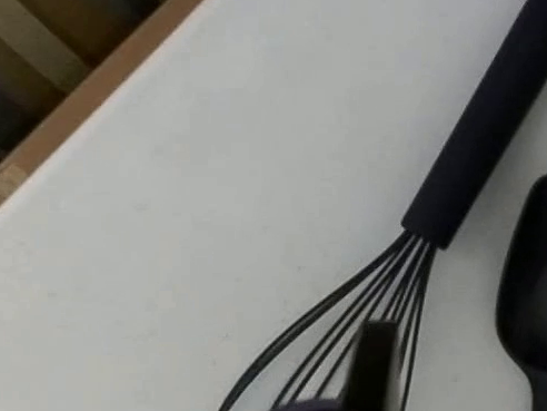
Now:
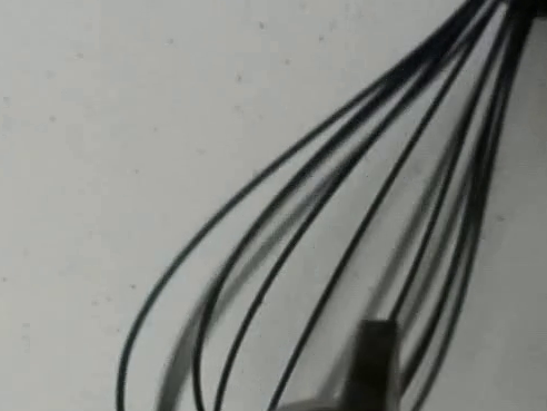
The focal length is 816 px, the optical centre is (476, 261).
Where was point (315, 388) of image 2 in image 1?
out of view
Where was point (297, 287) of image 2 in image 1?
out of view
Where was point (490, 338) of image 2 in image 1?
out of view
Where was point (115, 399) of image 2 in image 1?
out of view
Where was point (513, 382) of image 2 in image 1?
out of view
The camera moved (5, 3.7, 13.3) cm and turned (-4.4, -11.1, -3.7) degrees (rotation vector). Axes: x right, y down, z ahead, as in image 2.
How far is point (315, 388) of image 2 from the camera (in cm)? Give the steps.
Same point in image 1: out of view, so can't triangulate
Estimated depth ≈ 22.4 cm
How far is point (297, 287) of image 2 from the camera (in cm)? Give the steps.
Same point in image 1: out of view, so can't triangulate
Estimated depth ≈ 22.1 cm
